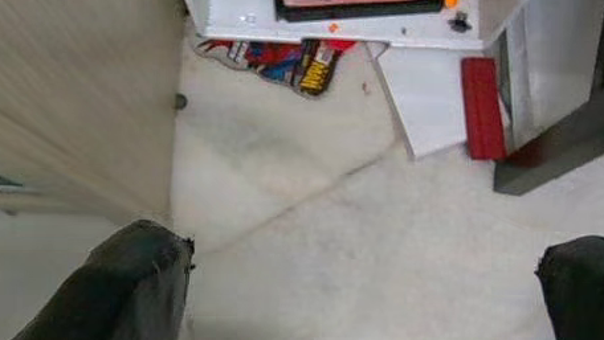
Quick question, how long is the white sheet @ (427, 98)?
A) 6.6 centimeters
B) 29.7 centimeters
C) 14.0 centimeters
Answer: C) 14.0 centimeters
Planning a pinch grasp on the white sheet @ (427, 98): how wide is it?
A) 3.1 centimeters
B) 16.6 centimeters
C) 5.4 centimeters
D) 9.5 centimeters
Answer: D) 9.5 centimeters
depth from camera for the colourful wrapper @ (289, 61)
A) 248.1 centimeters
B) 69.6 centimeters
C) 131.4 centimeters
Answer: B) 69.6 centimeters
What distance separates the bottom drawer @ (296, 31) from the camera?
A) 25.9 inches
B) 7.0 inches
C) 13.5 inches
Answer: A) 25.9 inches
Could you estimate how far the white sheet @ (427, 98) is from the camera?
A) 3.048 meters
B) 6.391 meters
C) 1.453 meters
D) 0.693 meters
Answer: D) 0.693 meters
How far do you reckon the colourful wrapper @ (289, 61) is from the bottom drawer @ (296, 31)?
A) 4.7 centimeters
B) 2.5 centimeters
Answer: A) 4.7 centimeters
